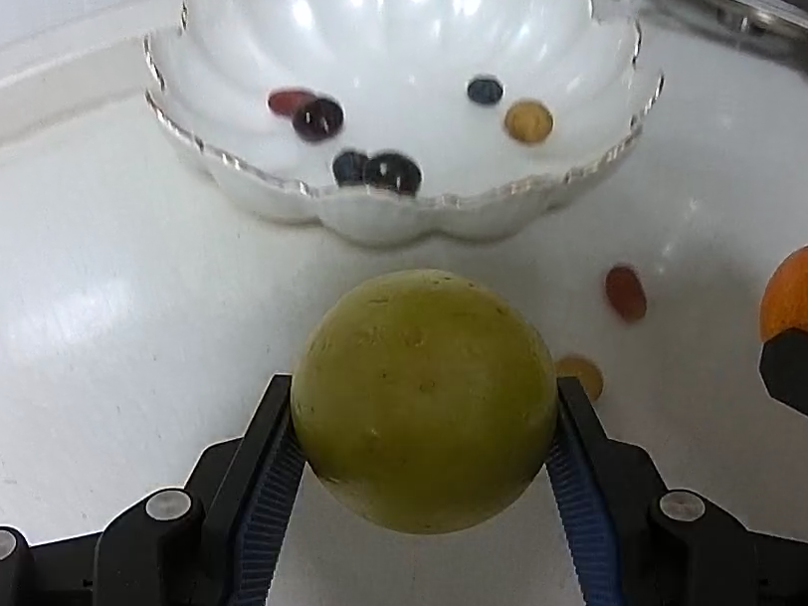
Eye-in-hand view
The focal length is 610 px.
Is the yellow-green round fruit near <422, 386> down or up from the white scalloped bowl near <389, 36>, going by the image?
down
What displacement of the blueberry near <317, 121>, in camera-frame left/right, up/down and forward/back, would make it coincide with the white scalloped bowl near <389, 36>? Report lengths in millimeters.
right 34 millimeters, then up 81 millimeters, then forward 93 millimeters
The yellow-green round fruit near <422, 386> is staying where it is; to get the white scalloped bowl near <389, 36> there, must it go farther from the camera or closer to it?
closer
